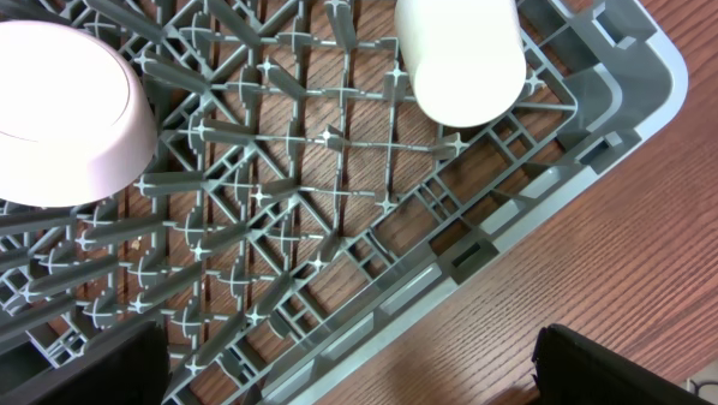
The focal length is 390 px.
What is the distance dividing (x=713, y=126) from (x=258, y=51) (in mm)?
356

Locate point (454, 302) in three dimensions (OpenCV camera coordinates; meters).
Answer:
(0.079, 0.082, 0.324)

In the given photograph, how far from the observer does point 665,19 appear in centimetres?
29.6

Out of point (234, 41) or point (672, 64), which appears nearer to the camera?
point (672, 64)

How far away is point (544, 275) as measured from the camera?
0.319 meters

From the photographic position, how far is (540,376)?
0.095 metres

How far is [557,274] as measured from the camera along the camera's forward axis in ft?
1.044

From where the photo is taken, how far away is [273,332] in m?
0.329

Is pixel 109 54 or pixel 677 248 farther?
pixel 677 248

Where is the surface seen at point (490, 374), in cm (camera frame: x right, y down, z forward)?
(11.0, 14.4, 32.8)

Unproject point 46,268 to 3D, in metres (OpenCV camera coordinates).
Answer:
(-0.271, 0.057, 0.329)

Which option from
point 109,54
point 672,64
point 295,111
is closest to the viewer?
point 672,64

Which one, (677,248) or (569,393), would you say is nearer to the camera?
(569,393)

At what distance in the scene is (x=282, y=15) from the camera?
29.5 cm

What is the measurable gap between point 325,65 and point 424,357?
0.254 meters

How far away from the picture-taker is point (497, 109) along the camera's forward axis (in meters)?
0.211

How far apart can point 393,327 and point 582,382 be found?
15.2 cm

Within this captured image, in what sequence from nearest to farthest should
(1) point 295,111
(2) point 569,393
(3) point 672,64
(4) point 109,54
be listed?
(2) point 569,393, (3) point 672,64, (4) point 109,54, (1) point 295,111

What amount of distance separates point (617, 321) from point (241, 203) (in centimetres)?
32.0

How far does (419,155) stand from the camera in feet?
1.014

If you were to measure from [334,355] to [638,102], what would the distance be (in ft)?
0.767

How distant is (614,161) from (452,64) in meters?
0.101

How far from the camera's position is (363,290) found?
31.8cm
